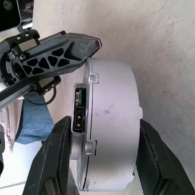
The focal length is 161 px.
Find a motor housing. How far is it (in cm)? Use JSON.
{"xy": [111, 125], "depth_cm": 7.4}
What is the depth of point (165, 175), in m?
0.06
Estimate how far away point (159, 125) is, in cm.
11.2
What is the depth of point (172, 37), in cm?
10.3
